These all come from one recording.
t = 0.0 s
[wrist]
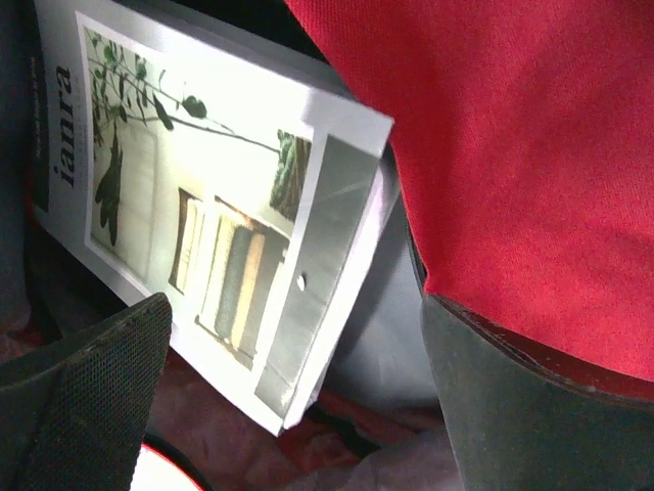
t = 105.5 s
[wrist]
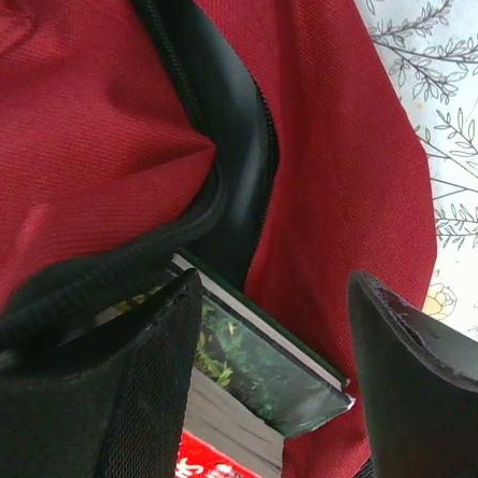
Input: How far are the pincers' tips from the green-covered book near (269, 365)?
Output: about 4.2cm
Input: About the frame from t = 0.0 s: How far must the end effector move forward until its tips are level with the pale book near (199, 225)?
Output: about 6.1cm
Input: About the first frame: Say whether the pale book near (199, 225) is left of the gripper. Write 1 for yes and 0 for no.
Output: 1
